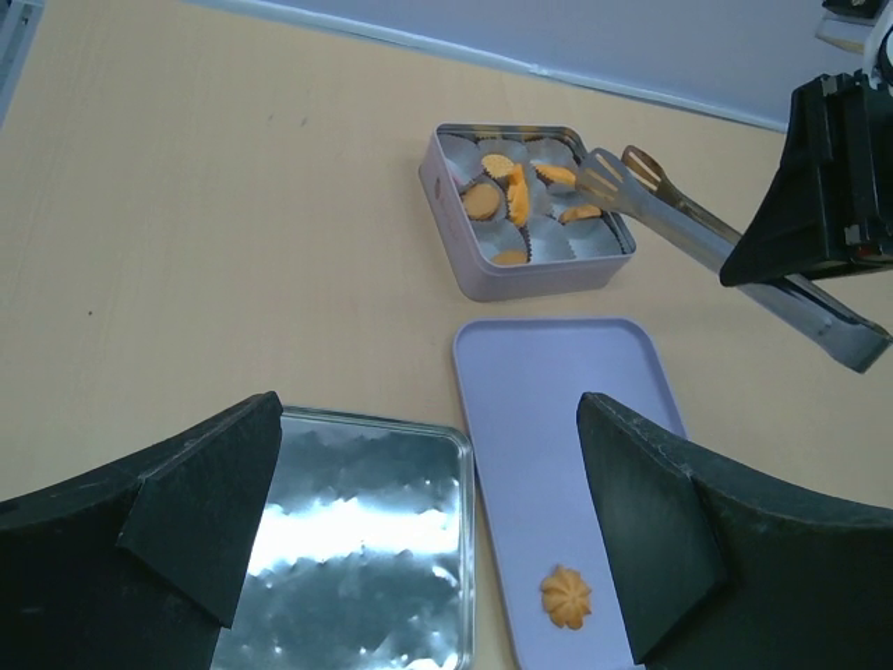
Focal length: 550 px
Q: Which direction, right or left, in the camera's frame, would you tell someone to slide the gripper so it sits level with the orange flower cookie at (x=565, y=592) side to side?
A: right
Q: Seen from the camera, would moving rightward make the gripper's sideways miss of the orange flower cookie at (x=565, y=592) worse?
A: no
